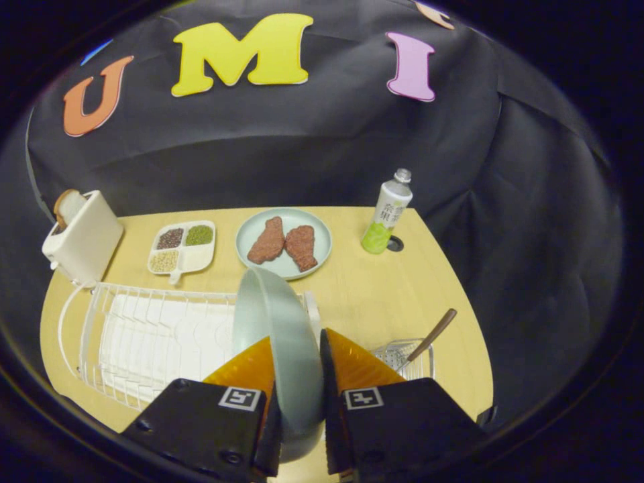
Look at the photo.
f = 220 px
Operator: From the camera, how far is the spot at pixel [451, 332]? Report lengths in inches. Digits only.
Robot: 13.4
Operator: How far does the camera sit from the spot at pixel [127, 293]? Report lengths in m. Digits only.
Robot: 0.288
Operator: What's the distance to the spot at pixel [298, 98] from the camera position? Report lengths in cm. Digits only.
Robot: 42.4
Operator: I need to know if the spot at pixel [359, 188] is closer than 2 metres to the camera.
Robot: Yes
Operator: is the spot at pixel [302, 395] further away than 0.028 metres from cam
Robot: Yes
